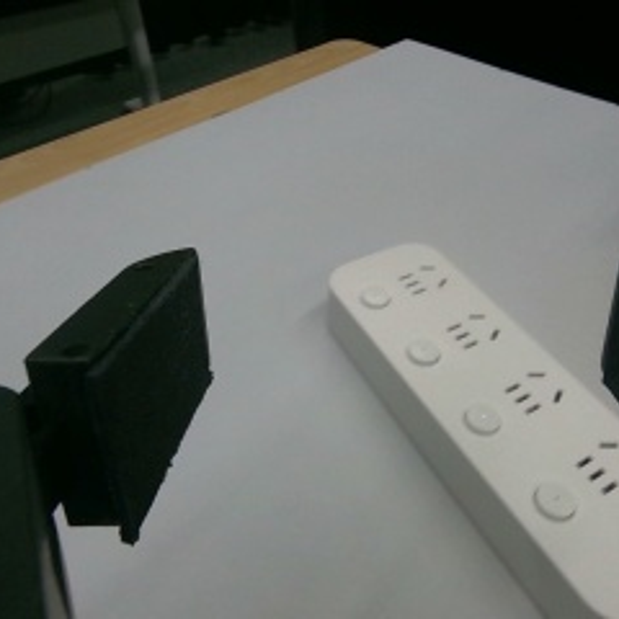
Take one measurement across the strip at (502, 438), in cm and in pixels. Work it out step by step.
Physical size ≈ 7.2 cm
Edge pixels: (447, 485), (574, 379)
Size in the image = sqrt((574 - 447)^2 + (485 - 379)^2) = 165 px
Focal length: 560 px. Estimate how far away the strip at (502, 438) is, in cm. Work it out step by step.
Depth = focal length * physical size / size in the image = 560 * 7.2 / 165 = 24.4 cm
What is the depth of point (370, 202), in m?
0.401
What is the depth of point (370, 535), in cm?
22.5
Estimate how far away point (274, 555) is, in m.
0.217
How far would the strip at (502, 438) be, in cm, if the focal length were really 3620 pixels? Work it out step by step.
Depth = focal length * physical size / size in the image = 3620 * 7.2 / 165 = 158.0 cm
